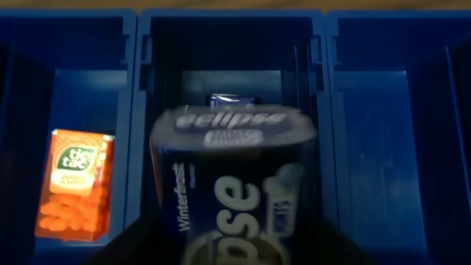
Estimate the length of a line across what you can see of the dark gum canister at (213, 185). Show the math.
Real span ≈ 3.5 cm
Endpoints: (156, 185), (304, 185)
Span in the image = 304 - 156 = 148 px
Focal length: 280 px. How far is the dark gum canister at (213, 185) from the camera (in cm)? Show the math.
Depth = focal length × real span / span in the image = 280 × 3.5 / 148 = 6.6 cm
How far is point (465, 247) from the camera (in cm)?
16.9
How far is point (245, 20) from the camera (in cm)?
15.1
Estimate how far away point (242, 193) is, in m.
0.065
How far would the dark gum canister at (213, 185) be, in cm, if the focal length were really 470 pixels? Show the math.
Depth = focal length × real span / span in the image = 470 × 3.5 / 148 = 11.1 cm
